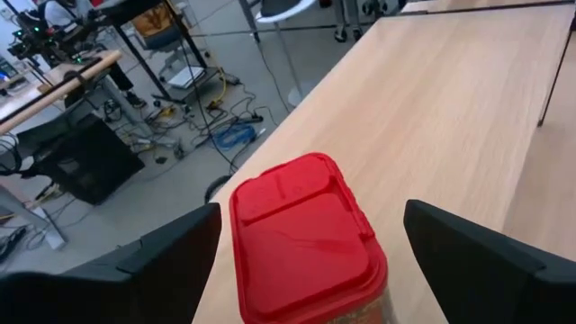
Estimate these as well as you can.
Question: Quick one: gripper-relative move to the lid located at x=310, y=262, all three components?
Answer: left by 0.1 inches, down by 0.2 inches, back by 0.9 inches

